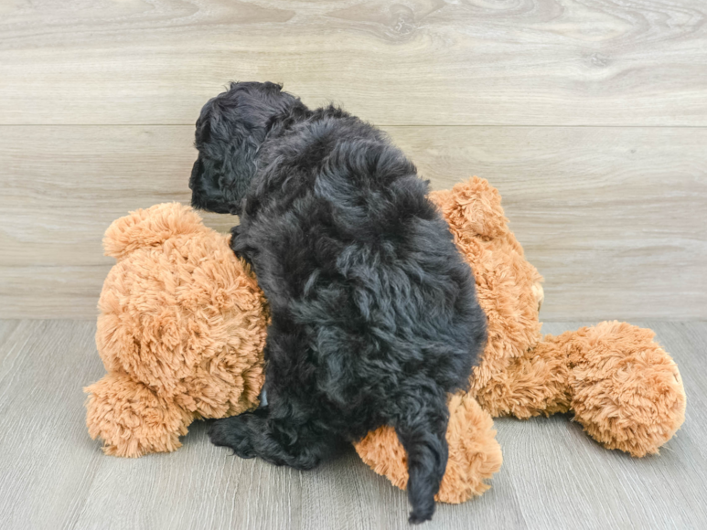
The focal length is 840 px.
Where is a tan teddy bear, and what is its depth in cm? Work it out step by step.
Position in the image: (222, 338)
Endpoints: (99, 324), (680, 379)
Span in the image = sqrt((680 - 99)^2 + (379 - 324)^2) = 584 px
True span: about 44.3 cm
Distance from the camera = focal length * true span / span in the image = 840 * 44.3 / 584 = 63.7 cm
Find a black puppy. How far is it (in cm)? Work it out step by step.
Position in the image: (339, 283)
Endpoints: (266, 86), (423, 517)
Span in the image = sqrt((423 - 266)^2 + (517 - 86)^2) = 459 px
True span: about 32.0 cm
Distance from the camera = focal length * true span / span in the image = 840 * 32.0 / 459 = 58.6 cm
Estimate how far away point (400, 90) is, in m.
0.78
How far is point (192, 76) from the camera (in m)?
0.77
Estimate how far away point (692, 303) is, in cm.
86.0
